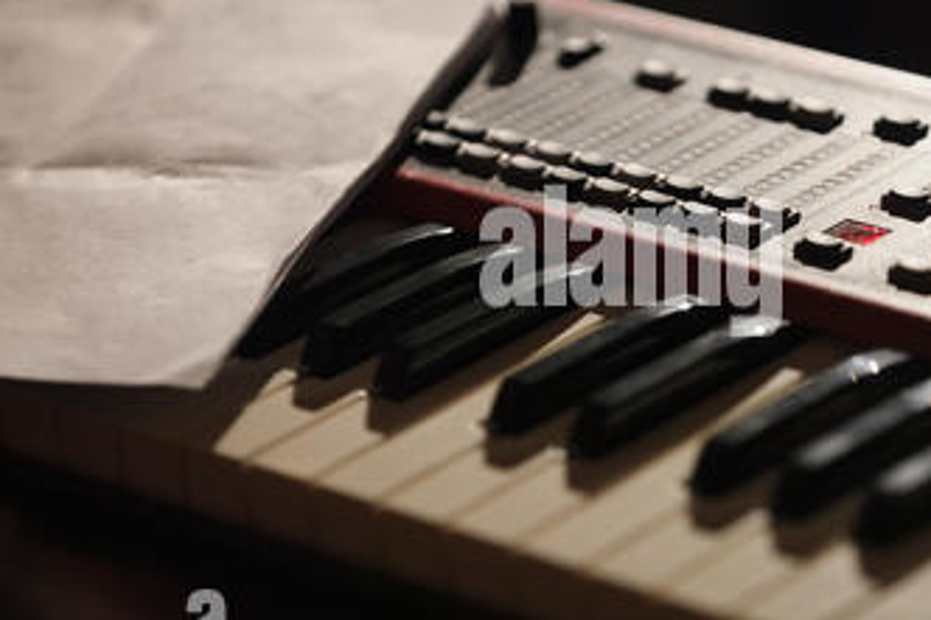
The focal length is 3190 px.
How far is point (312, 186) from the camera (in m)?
1.086
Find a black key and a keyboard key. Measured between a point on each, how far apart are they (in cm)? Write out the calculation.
Black key: at (800, 419), depth ≈ 93.9 cm
Keyboard key: at (598, 360), depth ≈ 98.1 cm
Gap in the image plane ≈ 6.2 cm
Depth gap = 98.1 - 93.9 = 4.2 cm
Straight-line distance = √(gap in the image plane² + depth gap²) = √(6.2² + 4.2²) = 7.5 cm
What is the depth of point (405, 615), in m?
0.946
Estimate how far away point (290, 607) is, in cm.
98.8
